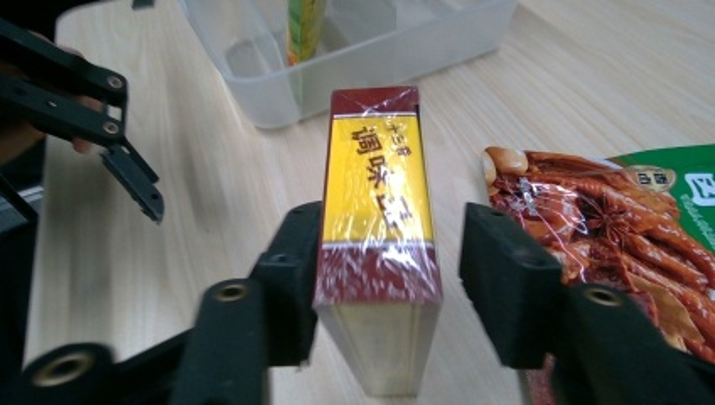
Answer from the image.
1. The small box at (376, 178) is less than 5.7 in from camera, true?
yes
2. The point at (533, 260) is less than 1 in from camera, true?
no
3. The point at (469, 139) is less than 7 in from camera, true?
no
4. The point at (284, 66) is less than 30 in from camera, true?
yes
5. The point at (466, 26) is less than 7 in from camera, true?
no
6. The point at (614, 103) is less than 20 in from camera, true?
yes
